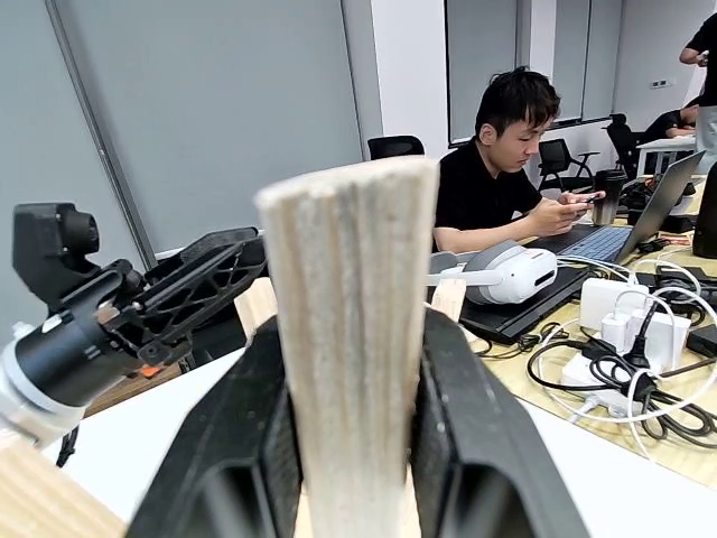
How far away from the viewer does the spot at [46, 53] sit?
Roughly 40.7 inches.

how far is it the spot at [683, 487] to the spot at [335, 504]
Roughly 16.4 inches.

Determine the distance from the spot at [648, 456] to the spot at [46, 53].
Roughly 67.3 inches.

